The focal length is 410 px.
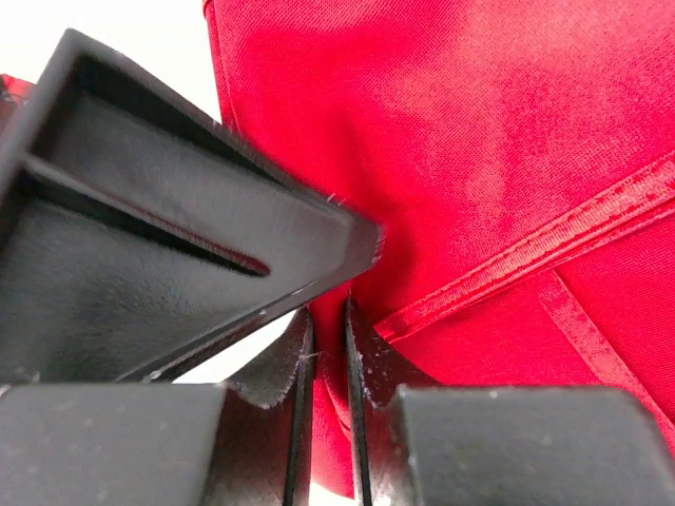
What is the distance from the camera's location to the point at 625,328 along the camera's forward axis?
0.367 ft

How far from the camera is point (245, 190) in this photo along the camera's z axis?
3.45 inches

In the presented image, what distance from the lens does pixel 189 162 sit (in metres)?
0.081

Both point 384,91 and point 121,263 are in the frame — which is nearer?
point 121,263

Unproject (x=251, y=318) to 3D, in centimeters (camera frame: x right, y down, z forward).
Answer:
(-1.7, 1.3, 8.4)

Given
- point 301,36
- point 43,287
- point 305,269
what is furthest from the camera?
point 301,36

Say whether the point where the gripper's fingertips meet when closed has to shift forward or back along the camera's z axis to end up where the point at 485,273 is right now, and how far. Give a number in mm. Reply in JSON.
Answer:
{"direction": "back", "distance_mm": 28}

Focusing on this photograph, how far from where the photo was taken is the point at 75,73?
0.221ft

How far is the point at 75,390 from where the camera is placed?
3.4cm

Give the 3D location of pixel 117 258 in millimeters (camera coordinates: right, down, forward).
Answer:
(-39, 1, 73)

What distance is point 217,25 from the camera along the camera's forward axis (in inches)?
4.78

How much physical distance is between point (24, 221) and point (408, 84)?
0.096 meters

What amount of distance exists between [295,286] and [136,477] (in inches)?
2.47

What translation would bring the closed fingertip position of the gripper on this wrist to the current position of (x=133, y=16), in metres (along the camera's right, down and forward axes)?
(-0.074, -0.110, 0.004)

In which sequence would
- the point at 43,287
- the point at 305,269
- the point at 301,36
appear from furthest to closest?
the point at 301,36 → the point at 305,269 → the point at 43,287

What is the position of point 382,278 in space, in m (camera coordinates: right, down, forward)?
(0.015, 0.008, 0.136)

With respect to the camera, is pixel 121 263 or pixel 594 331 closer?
pixel 121 263

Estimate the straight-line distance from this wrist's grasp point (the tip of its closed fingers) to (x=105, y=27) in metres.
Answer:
0.142

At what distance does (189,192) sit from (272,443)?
50 millimetres

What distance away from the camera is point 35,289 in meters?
0.067

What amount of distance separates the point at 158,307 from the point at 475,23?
99 millimetres

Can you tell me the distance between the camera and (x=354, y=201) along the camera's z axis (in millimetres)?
131

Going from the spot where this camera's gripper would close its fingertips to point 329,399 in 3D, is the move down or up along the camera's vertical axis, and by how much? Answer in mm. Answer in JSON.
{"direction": "down", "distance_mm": 28}

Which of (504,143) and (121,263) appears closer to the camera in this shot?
(121,263)

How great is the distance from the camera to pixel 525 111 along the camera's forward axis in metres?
0.106

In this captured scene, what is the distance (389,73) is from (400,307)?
71 mm
